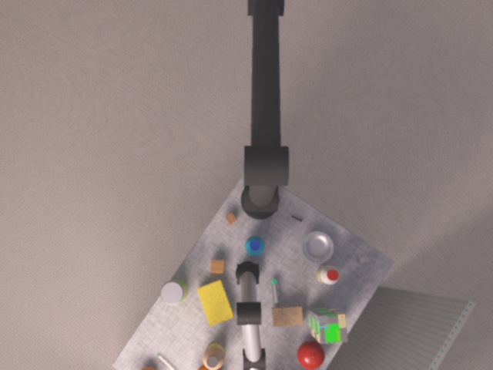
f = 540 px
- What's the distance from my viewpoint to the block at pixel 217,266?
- 1.55 m from the camera.
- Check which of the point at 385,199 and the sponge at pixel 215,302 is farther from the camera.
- It would be the point at 385,199.
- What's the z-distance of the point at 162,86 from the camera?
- That's 2.62 m.
